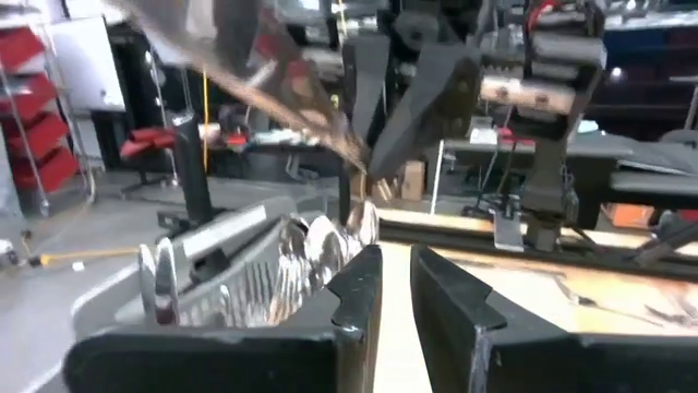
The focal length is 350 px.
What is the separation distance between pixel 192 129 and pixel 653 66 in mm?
3528

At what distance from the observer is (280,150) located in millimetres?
2112

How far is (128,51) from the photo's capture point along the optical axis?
3.359 meters

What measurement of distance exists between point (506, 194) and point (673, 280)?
34.4 centimetres

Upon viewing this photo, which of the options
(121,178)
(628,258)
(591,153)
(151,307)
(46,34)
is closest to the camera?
(151,307)

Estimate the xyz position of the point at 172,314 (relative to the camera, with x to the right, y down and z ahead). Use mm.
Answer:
(-133, 85, 261)

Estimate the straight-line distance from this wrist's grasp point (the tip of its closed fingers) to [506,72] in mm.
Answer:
144

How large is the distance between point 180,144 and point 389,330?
6.236 feet

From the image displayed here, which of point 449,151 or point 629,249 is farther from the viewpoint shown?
point 449,151

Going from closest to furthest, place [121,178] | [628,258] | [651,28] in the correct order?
[628,258]
[651,28]
[121,178]

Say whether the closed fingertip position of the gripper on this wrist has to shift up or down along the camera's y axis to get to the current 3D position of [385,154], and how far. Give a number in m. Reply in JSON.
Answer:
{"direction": "up", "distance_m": 0.041}

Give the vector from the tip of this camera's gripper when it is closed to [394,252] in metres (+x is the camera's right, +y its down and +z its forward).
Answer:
(0.071, 0.082, 0.577)

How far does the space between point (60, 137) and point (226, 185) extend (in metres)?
1.553

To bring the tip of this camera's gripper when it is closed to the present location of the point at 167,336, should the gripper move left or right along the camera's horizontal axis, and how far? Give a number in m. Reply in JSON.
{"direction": "left", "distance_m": 0.029}

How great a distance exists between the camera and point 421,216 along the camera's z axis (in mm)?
842

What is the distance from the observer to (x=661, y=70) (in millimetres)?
2817

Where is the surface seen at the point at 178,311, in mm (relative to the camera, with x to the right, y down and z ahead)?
(-134, 86, 270)

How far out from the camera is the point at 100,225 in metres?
3.007

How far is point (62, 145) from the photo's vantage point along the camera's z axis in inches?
131.39

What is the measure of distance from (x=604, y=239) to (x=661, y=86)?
3.081m

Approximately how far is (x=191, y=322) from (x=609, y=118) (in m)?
3.700

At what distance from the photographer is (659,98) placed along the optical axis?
2.842 m

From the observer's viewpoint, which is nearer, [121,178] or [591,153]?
[591,153]

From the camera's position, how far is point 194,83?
3.378 metres

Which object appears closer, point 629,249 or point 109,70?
point 629,249

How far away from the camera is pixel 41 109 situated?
3135mm

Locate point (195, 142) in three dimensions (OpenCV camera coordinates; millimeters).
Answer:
(-908, -336, 2042)
